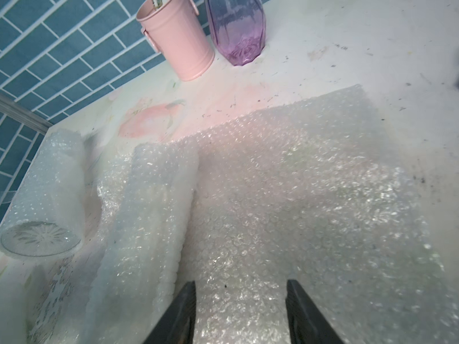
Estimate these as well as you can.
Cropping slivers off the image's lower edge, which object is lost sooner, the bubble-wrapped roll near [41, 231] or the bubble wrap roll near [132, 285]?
the bubble wrap roll
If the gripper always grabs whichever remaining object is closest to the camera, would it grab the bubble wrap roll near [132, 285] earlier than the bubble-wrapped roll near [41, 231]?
yes
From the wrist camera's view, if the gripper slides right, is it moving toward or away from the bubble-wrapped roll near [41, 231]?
away from
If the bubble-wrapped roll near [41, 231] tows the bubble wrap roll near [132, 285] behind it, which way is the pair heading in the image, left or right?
left
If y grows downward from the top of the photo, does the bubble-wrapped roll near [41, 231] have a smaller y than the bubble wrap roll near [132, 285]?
yes
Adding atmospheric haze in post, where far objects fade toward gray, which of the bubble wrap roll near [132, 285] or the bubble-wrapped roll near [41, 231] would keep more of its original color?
the bubble wrap roll
